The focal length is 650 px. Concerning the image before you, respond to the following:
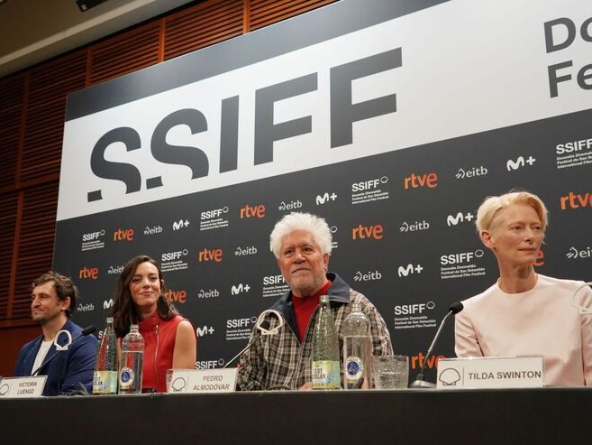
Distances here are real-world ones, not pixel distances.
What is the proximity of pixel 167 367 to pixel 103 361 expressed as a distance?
618mm

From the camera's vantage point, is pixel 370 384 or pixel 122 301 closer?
pixel 370 384

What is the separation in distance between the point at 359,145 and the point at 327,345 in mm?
1825

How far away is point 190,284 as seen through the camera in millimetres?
3983

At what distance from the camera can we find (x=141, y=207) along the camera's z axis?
14.1 ft

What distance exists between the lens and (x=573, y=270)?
2718mm

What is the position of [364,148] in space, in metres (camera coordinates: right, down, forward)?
(0.36, -0.39, 3.44)

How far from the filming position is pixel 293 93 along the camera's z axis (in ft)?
12.4

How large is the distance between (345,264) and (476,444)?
221 cm

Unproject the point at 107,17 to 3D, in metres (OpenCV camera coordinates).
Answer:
(-1.45, -1.58, 5.04)

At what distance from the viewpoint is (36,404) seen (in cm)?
180

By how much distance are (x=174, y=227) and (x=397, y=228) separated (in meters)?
1.56

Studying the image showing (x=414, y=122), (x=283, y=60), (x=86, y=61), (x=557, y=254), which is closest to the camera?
(x=557, y=254)

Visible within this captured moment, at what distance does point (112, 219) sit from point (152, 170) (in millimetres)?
461

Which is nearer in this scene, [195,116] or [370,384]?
[370,384]

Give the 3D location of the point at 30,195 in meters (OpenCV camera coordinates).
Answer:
(-2.20, -0.22, 5.42)

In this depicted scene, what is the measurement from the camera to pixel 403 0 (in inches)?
137

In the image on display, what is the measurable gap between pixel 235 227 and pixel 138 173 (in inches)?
36.5

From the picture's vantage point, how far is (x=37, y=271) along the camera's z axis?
517 centimetres

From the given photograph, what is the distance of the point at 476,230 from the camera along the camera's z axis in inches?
118

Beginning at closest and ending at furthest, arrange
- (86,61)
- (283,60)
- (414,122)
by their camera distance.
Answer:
(414,122)
(283,60)
(86,61)

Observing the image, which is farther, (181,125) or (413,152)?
(181,125)

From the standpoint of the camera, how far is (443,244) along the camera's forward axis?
3.08m
